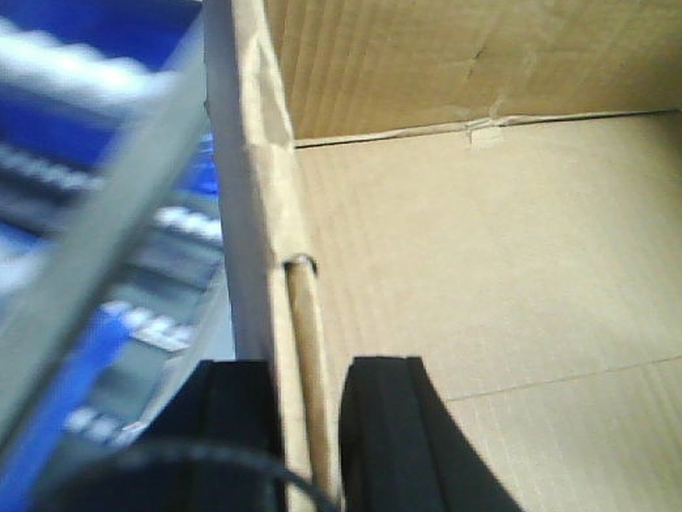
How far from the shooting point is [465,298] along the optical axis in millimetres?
320

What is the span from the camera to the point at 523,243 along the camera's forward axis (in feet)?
1.118

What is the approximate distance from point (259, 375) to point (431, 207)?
256 mm

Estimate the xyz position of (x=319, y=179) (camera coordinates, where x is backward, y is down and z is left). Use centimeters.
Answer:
(-33.1, -3.9, 1.1)

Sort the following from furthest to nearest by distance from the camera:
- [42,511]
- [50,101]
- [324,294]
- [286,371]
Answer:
[50,101] → [324,294] → [286,371] → [42,511]

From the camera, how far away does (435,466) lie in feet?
0.267

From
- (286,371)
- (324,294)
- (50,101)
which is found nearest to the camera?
(286,371)

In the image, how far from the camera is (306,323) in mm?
96

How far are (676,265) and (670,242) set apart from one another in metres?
0.015

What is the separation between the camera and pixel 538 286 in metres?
0.328

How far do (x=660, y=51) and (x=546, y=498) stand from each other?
0.228 m

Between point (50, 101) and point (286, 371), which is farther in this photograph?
point (50, 101)

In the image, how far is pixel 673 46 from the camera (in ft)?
1.109

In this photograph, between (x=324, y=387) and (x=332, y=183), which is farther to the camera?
(x=332, y=183)

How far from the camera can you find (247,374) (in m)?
0.102

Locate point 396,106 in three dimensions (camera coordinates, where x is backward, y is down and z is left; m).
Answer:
(-0.336, -0.078, -0.029)

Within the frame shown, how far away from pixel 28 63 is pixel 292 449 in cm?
41.0

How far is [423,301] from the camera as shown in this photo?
12.38 inches

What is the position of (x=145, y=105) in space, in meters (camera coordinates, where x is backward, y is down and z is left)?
(-0.397, -0.095, 0.124)

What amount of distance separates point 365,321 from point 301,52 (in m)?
0.126

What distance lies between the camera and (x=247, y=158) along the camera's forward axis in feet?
0.362

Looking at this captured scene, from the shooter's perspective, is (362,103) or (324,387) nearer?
(324,387)

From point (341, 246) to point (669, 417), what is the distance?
0.553 feet
